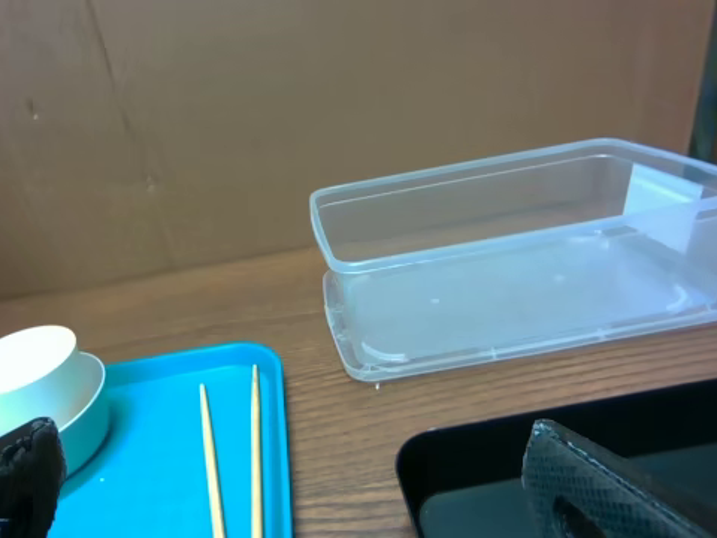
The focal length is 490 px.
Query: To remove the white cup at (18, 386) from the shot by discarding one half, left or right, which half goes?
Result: left
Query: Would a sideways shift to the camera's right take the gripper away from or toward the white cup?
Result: away from
